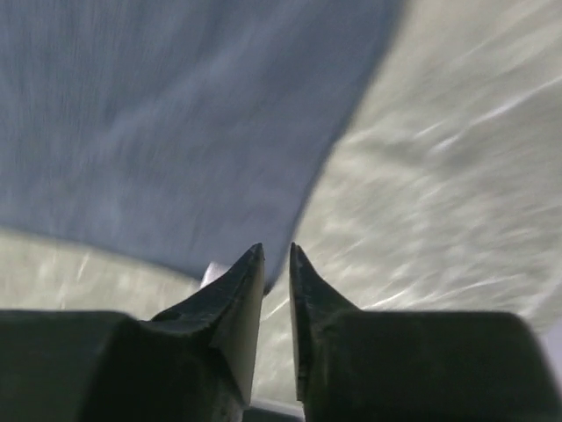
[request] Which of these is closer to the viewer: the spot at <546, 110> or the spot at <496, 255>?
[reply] spot at <546, 110>
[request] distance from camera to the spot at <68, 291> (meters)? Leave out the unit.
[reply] 0.305
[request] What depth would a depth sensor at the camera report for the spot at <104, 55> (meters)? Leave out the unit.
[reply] 0.200
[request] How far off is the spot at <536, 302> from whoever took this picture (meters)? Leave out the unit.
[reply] 0.289
